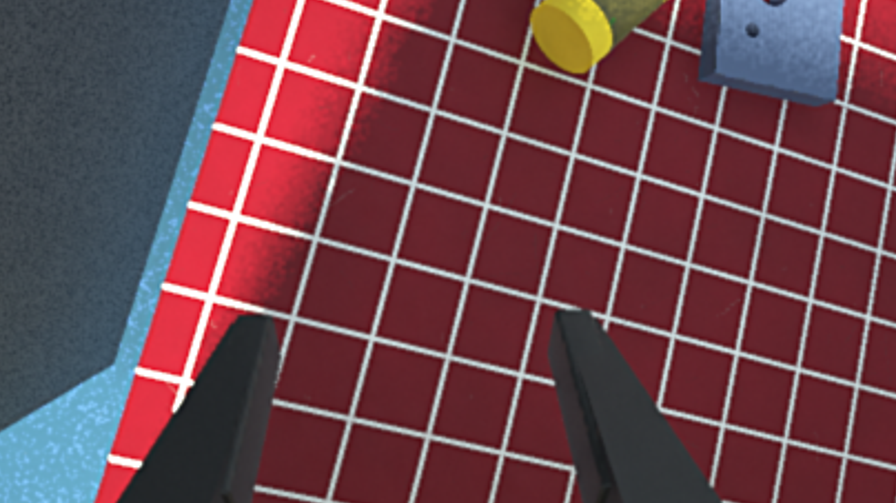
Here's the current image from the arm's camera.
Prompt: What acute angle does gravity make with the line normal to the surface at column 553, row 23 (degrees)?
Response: 90 degrees

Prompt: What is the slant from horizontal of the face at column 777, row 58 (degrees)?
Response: 0 degrees

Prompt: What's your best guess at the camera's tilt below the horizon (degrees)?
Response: 76 degrees

